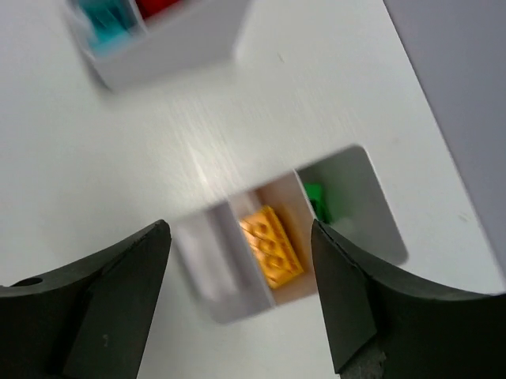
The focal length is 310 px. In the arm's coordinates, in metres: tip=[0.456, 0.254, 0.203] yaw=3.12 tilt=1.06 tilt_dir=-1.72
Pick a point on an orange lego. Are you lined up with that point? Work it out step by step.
Orange lego: at (264, 232)
Going straight down, the gripper lands at: (209, 236)
Gap right in the image ~ 0.041 m
Gap up in the image ~ 0.003 m
Image right, in the arm's axes = (cos(yaw), sin(yaw)) = (cos(3.12), sin(3.12)) = (-1.000, 0.022)
Image up, in the arm's axes = (-sin(yaw), cos(yaw)) = (-0.022, -1.000)
Move = gap right * image right + gap up * image up = 0.041 * (-1.000, 0.022) + 0.003 * (-0.022, -1.000) = (-0.041, -0.002) m
Goal = tip + move = (0.456, 0.254) + (-0.041, -0.002) = (0.415, 0.252) m
Length of the move = sqrt((-0.041)**2 + (-0.002)**2) = 0.041 m
Lined up (within 0.02 m)? 0.041 >= 0.02, so no
